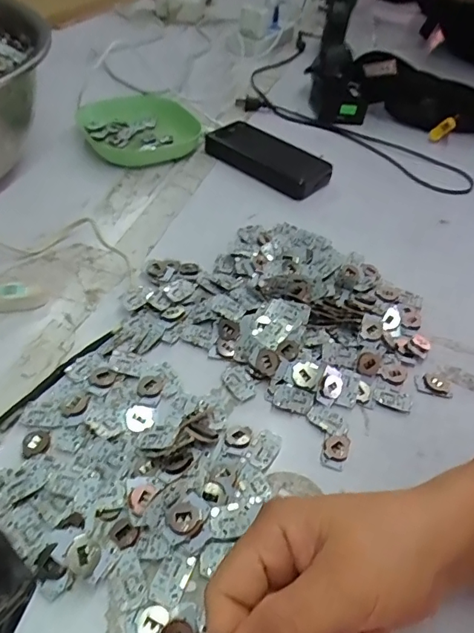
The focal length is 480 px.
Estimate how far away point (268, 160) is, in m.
0.59
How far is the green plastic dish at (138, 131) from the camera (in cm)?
60.9
